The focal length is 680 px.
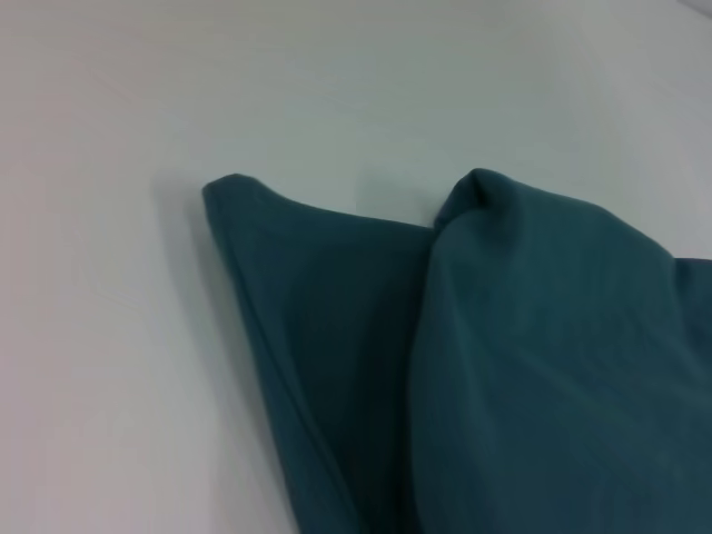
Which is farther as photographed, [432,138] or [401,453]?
[432,138]

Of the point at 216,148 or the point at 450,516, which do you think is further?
the point at 216,148

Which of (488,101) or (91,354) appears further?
(488,101)

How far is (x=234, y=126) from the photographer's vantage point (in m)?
0.320

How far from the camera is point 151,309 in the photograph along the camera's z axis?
23.1 cm

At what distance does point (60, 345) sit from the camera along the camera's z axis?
0.208 meters

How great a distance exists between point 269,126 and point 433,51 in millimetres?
203

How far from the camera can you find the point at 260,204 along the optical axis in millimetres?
283

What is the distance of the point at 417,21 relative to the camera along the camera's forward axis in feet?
1.680

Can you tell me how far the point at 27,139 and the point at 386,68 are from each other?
244 millimetres

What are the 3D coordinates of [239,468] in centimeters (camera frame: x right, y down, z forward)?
(-3.3, 6.1, 20.9)

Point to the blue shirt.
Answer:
[534, 368]

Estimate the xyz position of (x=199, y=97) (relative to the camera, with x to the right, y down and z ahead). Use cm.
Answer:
(-7.0, -8.2, 32.2)

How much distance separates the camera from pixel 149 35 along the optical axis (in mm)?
336

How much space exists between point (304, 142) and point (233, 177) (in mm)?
62

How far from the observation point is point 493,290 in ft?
0.904

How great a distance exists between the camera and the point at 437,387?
226mm

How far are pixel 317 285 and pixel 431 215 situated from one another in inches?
3.92
